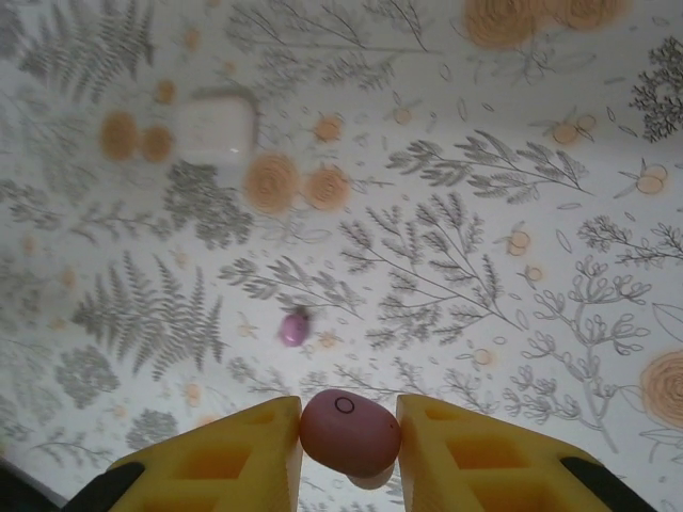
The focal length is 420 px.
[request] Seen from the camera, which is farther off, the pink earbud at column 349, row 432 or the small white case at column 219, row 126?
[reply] The small white case.
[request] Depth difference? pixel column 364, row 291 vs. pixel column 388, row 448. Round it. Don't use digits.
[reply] Eighteen centimetres.
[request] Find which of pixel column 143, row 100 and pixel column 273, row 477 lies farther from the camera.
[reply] Pixel column 143, row 100.
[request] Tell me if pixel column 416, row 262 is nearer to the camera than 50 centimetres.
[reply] Yes.
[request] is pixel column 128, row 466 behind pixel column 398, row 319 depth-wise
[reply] No.
